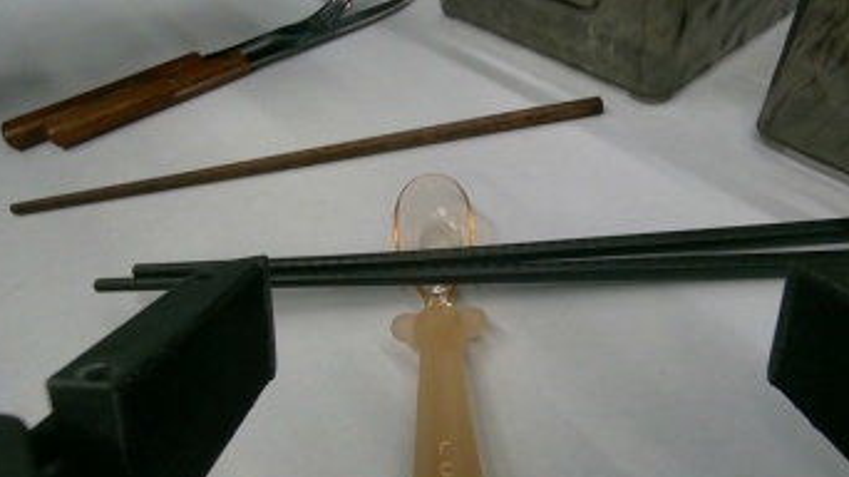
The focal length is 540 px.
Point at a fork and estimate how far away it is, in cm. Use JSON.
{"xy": [73, 120], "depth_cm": 25.3}
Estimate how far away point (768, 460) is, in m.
0.13
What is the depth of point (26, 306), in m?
0.19
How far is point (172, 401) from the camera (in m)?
0.06
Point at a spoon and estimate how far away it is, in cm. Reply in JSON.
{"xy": [435, 224], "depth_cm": 19.2}
